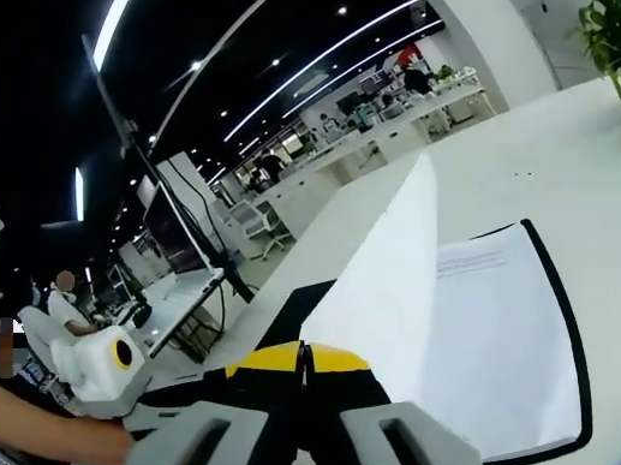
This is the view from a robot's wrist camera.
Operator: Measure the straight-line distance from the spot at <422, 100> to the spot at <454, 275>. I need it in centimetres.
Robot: 312
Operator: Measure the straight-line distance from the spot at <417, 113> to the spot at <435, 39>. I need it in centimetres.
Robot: 484
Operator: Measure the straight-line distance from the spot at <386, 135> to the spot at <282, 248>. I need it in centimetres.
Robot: 197
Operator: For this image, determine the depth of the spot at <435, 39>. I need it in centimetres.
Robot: 441
